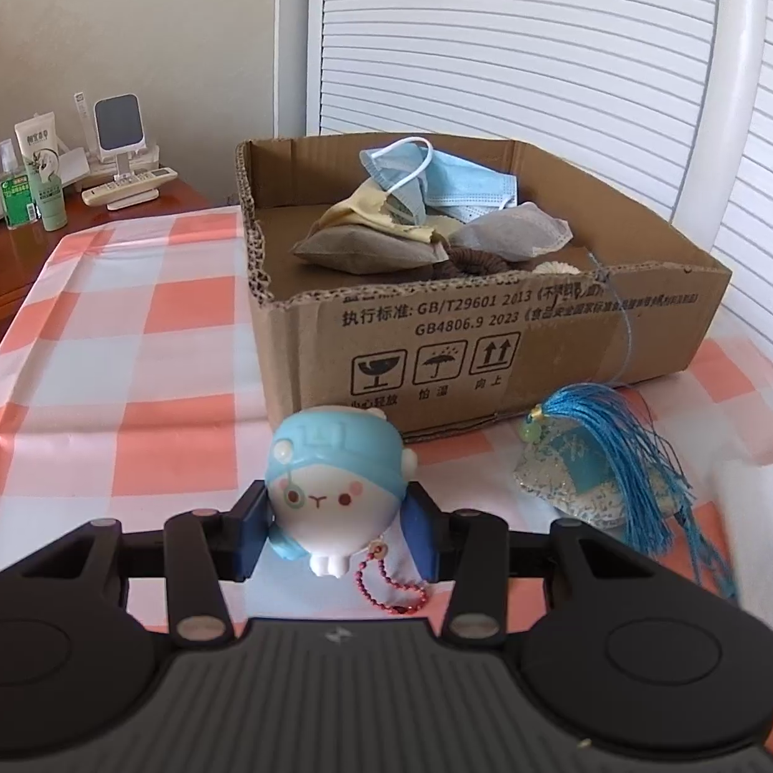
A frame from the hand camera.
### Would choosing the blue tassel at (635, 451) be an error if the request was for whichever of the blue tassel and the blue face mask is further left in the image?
yes

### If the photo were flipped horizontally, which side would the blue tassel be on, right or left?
left

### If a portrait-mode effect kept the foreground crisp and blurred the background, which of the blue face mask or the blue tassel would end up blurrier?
the blue face mask

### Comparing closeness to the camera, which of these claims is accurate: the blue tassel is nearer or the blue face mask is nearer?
the blue tassel is nearer

